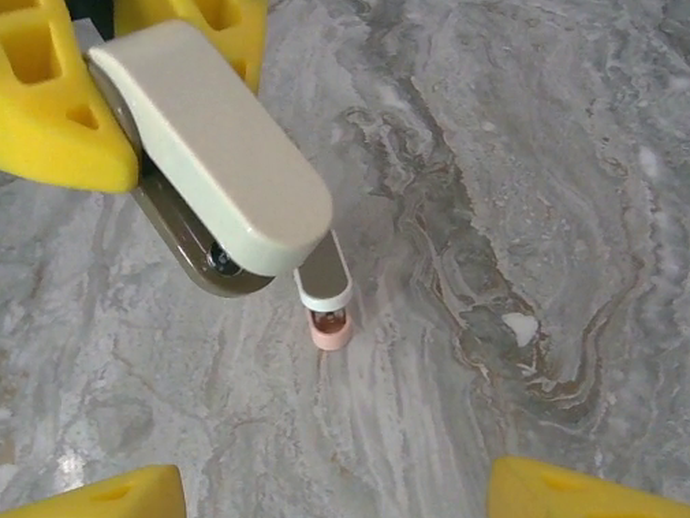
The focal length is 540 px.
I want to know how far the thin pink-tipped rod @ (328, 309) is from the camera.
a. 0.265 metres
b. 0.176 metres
a
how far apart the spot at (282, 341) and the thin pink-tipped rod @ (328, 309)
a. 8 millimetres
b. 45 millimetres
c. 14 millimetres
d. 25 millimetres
b
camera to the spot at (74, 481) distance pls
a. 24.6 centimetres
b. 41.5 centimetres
a
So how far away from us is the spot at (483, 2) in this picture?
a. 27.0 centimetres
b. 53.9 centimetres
b
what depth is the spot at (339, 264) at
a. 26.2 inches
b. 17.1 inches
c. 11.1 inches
c
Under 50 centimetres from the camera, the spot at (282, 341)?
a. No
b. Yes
b
